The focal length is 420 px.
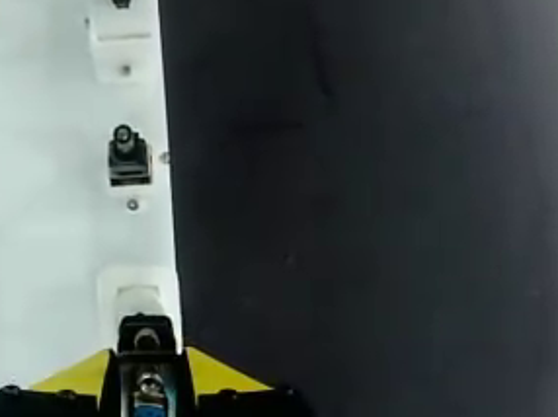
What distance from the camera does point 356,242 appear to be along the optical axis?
212 mm

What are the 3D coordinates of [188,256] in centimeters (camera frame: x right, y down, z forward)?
(-4.1, 2.2, 18.4)

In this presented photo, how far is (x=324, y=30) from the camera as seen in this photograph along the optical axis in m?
0.22

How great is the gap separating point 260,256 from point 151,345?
0.296 feet

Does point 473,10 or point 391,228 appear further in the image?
point 473,10

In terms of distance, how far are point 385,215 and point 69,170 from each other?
16.0 cm

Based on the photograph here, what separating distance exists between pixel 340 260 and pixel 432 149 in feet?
0.29

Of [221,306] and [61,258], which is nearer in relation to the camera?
[61,258]

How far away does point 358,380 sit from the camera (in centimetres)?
20.9

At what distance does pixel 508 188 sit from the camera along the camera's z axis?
25.4 centimetres

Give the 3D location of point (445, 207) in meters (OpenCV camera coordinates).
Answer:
(0.101, 0.000, 0.233)

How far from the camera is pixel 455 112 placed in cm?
24.2

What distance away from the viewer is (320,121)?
0.21 metres

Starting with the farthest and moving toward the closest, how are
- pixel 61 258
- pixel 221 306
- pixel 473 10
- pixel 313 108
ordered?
pixel 473 10 → pixel 313 108 → pixel 221 306 → pixel 61 258

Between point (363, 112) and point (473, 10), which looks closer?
point (363, 112)

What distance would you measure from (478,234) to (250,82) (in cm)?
16.7

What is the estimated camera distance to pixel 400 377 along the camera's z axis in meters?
0.22

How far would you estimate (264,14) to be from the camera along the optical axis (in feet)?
0.68

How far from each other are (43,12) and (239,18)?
0.330 feet

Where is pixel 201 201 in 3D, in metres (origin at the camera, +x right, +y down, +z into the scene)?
(-0.035, -0.003, 0.188)

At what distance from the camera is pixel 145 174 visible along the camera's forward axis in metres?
0.15

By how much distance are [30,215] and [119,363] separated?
93mm

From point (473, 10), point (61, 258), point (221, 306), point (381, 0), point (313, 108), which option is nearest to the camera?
point (61, 258)
